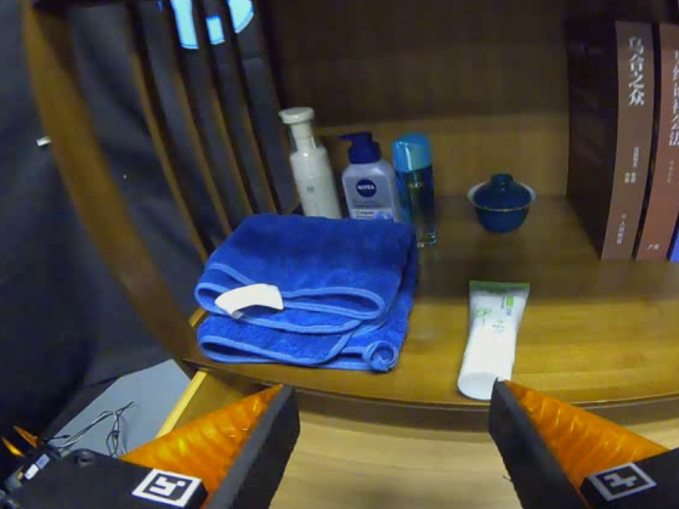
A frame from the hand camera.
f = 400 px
Ranking the folded blue towel at <311, 292> and pixel <460, 406> by depth, the farther comes out as the folded blue towel at <311, 292>.
In this image, the small blue lidded cup at <502, 203> is behind the drawer at <397, 495> by roughly 102 millimetres.
The Euclidean distance from the white tube at <492, 338> to the small blue lidded cup at <502, 203> measures 195 millimetres.
